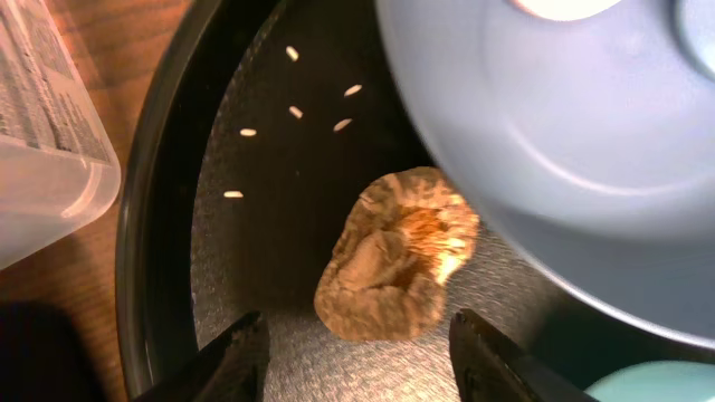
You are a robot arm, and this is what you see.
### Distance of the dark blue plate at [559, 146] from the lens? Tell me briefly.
Roughly 5 in.

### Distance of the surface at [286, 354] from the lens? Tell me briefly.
Roughly 5 in.

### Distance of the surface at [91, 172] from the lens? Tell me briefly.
Roughly 5 in.

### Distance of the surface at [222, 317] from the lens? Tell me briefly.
Roughly 5 in.

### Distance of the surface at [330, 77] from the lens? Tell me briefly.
Roughly 5 in.

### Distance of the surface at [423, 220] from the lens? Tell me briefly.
Roughly 5 in.

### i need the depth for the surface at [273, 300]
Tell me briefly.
It's roughly 5 in from the lens.

